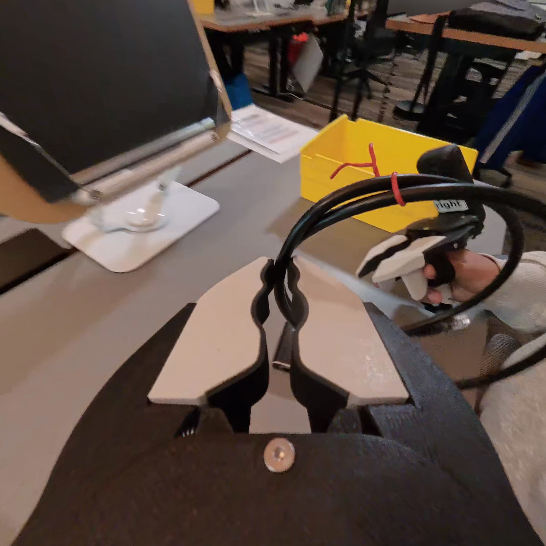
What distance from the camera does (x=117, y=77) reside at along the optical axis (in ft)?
1.008

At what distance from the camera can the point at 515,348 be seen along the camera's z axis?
1.103ft

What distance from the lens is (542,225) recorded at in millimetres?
1642

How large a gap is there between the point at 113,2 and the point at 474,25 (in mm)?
1640

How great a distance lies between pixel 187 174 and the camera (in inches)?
23.29

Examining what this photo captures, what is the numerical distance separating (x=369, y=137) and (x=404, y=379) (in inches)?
24.78

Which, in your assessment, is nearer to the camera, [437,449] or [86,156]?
[437,449]

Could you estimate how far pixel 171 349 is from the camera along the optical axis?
7.8 cm

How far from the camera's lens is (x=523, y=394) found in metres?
0.248

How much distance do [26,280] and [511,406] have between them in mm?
637

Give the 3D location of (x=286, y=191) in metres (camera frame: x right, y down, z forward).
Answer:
(0.032, -0.173, 0.559)

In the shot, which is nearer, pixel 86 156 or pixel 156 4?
pixel 86 156

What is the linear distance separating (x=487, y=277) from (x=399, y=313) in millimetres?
116

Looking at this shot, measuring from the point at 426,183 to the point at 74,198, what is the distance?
0.336m

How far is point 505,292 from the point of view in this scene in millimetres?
294

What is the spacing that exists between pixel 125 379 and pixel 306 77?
3.620 m

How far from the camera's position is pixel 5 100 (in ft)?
0.809

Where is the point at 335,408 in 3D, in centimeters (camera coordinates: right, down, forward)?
(1.6, 3.5, 6.6)

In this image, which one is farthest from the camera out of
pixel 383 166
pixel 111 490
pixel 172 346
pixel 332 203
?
pixel 383 166

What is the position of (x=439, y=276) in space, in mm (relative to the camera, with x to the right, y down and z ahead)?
(181, 4, 272)

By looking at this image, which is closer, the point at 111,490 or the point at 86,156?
the point at 111,490

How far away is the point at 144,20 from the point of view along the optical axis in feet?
1.058

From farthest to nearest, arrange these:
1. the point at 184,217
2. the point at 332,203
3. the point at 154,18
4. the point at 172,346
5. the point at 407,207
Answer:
the point at 184,217 > the point at 407,207 > the point at 154,18 > the point at 332,203 > the point at 172,346
